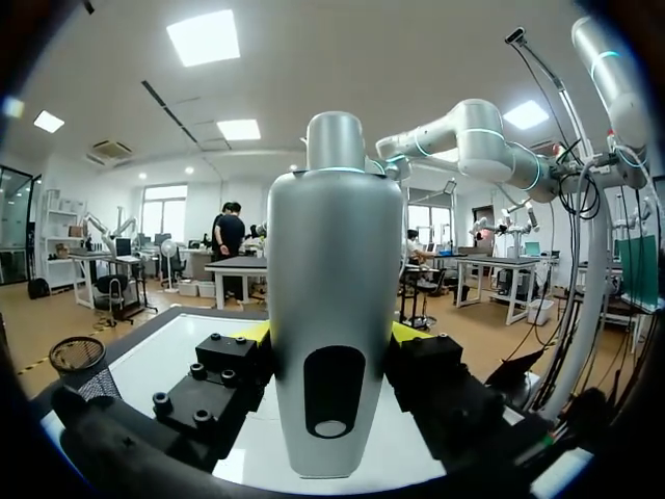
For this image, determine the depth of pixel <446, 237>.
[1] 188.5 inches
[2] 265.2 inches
1
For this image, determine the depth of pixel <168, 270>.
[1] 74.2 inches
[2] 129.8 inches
2
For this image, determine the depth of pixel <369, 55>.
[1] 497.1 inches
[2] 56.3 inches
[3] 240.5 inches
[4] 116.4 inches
2
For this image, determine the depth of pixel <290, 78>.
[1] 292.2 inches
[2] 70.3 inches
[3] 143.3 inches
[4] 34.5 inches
2
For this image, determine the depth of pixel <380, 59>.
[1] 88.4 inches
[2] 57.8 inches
2
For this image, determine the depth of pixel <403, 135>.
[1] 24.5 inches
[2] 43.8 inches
1
